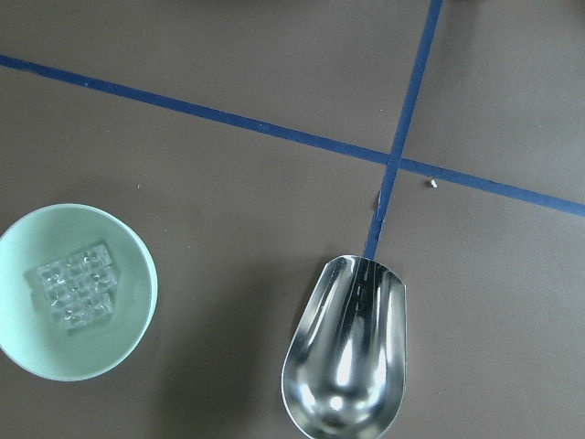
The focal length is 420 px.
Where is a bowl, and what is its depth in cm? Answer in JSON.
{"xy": [53, 352], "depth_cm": 35.0}
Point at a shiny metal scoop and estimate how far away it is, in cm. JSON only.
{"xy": [344, 370], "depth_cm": 34.4}
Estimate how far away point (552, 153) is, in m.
0.373
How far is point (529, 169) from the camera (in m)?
0.373
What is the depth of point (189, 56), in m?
0.385
